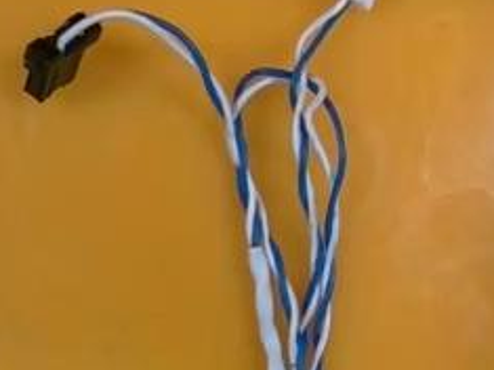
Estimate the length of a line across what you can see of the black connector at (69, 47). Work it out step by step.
Real span ≈ 1.3 cm
Edges: (26, 80), (100, 25)
Span in pixels = √((100 − 26)² + (80 − 25)²) = 92 px
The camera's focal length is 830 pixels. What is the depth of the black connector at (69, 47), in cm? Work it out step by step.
Distance = focal length × real span ÷ span in pixels = 830 × 1.3 ÷ 92 = 11.7 cm
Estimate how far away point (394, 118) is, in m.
0.132
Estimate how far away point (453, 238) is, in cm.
13.5
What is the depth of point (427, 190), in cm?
13.4
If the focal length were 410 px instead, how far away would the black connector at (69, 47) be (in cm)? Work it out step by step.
Distance = focal length × real span ÷ span in pixels = 410 × 1.3 ÷ 92 = 5.8 cm
